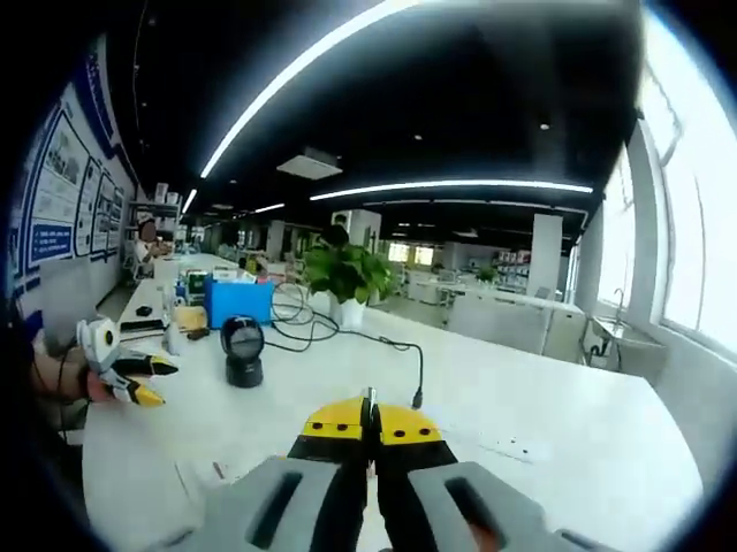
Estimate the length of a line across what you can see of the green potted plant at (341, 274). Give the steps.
Real size ≈ 27.3 cm
Opposite edges: (312, 249), (369, 298)
Apparent size = sqrt((369 - 312)^2 + (298 - 249)^2) = 75 px
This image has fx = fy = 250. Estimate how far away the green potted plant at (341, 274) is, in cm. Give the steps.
Depth = focal length * real size / apparent size = 250 * 27.3 / 75 = 91.0 cm
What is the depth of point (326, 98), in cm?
209.2
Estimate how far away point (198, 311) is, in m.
0.590
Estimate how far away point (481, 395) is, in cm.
48.4
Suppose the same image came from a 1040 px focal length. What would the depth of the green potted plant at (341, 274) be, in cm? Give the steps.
Depth = focal length * real size / apparent size = 1040 * 27.3 / 75 = 378.6 cm
